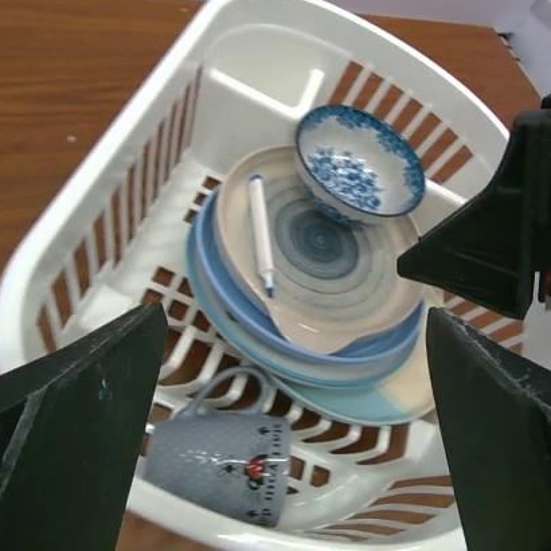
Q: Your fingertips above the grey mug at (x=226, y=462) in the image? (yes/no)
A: Yes.
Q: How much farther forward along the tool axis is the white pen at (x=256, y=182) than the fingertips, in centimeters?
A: Roughly 24 centimeters.
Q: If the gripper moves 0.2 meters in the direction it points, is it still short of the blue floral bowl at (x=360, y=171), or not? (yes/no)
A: yes
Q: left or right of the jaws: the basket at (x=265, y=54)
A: Pretty sure it's left.
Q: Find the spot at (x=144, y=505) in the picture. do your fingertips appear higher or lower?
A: The fingertips are higher in the picture.
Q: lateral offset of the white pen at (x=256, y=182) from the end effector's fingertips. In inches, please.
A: From here, 2 inches to the left.
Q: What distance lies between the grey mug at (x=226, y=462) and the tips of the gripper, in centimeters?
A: 21 centimeters in a straight line.
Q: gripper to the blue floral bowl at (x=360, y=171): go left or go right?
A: Right, judging by the image.
